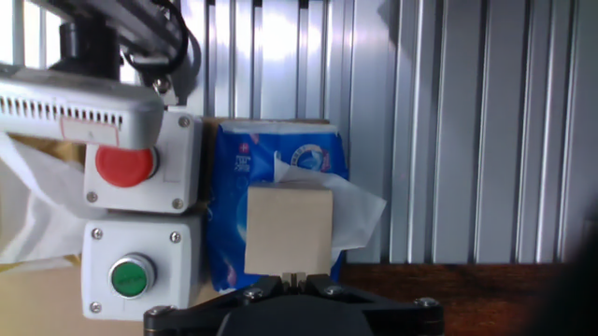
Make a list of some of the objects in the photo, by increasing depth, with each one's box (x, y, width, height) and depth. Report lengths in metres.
white device with vents: [0, 64, 164, 85], 0.179 m
white device with vents: [81, 214, 120, 107], 0.279 m
cardboard box: [245, 183, 88, 93], 0.285 m
white device with vents: [84, 112, 118, 102], 0.293 m
blue tissue pack: [206, 120, 143, 172], 0.329 m
cardboard box: [10, 134, 76, 31], 0.334 m
cardboard box: [198, 117, 131, 91], 0.355 m
cardboard box: [0, 267, 218, 69], 0.367 m

